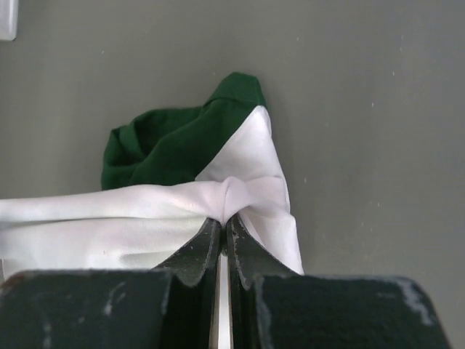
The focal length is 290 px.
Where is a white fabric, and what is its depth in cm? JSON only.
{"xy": [131, 227], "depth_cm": 15.5}
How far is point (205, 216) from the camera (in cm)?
13.4
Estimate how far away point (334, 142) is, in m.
0.233
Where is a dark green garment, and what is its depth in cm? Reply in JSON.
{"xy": [167, 145], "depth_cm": 22.7}
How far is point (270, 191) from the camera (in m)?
0.209
